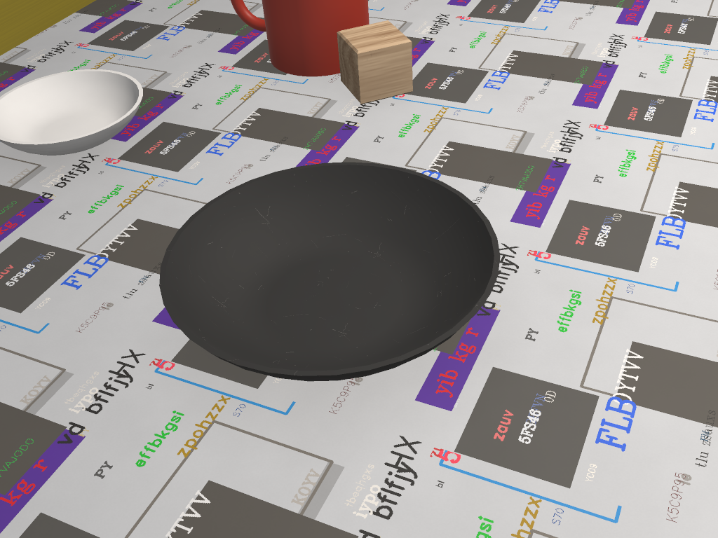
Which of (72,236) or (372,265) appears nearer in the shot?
(372,265)

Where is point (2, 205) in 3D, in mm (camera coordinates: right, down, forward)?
(-236, -42, 546)

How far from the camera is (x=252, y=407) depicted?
396mm

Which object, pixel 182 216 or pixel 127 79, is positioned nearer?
pixel 182 216

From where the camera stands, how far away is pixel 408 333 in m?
0.421

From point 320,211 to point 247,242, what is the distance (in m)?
0.048

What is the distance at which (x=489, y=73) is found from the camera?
0.650 metres

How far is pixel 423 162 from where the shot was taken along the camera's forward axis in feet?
1.820

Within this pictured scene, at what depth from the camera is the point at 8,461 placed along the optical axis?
0.379 meters

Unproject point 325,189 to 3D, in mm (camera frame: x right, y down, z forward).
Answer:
(-20, -47, 492)

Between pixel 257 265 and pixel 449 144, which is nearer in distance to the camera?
pixel 257 265

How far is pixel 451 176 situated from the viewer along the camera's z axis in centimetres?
53.9

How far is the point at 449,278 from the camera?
1.445ft

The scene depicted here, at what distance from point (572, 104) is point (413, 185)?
7.51 inches

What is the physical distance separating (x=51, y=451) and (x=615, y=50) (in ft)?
1.709

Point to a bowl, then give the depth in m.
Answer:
(329, 270), 0.466 m

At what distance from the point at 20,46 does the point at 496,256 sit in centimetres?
54.0

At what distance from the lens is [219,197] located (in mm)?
471
